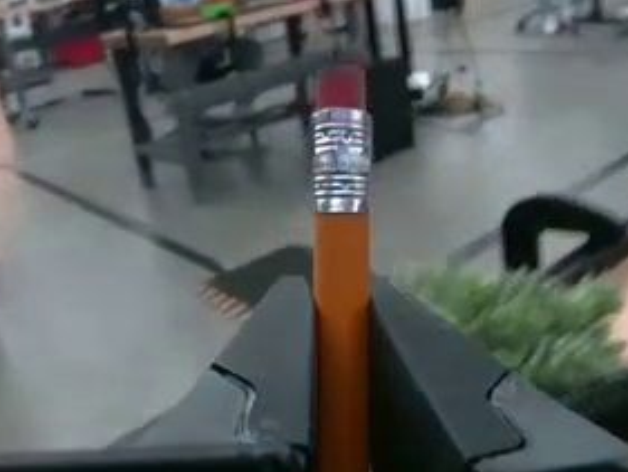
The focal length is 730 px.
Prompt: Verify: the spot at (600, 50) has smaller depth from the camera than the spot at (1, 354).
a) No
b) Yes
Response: a) No

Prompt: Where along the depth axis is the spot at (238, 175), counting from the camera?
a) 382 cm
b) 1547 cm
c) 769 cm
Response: a) 382 cm

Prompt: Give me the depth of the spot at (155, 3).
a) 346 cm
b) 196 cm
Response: a) 346 cm

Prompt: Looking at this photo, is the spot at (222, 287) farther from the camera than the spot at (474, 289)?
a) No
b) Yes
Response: b) Yes

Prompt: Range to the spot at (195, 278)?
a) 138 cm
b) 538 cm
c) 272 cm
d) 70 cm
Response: c) 272 cm

